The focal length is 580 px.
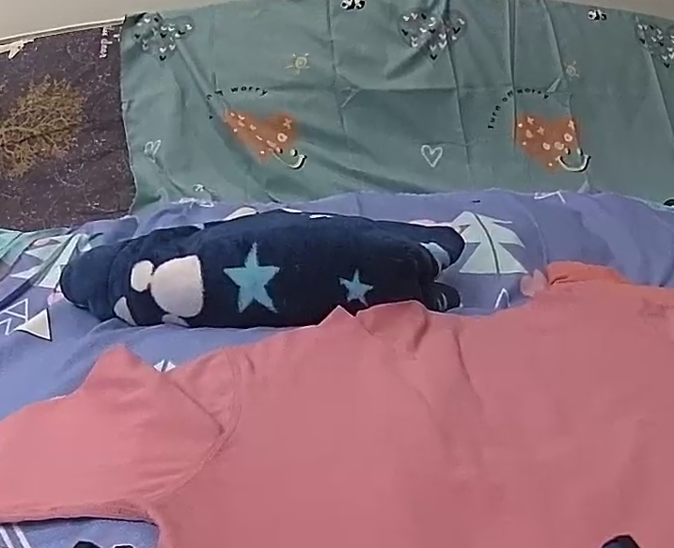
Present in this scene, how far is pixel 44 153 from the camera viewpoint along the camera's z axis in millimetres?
1111

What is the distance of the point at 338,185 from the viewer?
111.5cm

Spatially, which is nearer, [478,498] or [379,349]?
[478,498]

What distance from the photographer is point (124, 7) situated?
3.949ft

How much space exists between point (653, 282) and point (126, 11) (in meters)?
1.224

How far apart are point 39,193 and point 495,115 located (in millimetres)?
955

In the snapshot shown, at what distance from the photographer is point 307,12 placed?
1155 millimetres

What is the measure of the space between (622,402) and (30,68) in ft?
4.275

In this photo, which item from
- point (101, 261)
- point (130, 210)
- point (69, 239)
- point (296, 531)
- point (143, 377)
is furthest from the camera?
point (130, 210)

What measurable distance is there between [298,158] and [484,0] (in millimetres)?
560

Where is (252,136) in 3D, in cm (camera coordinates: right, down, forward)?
(-16.7, -27.6, 112.6)

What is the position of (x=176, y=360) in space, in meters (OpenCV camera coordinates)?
(-0.127, 0.066, 0.442)

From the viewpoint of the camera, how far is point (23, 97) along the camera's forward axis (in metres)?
1.115

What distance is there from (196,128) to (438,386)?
913mm

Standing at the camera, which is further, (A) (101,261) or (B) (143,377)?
(A) (101,261)

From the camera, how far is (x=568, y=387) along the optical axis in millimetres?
367

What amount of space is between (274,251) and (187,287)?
3.64 inches

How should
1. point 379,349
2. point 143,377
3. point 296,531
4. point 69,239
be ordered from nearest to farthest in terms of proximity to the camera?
point 296,531 < point 143,377 < point 379,349 < point 69,239

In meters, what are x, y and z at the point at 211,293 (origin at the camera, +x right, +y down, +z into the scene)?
(-0.112, 0.016, 0.510)

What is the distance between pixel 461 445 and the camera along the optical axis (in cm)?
31.5

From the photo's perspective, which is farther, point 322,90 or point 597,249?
point 322,90

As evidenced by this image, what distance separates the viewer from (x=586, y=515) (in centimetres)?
25.6

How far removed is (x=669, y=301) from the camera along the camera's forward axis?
486 mm
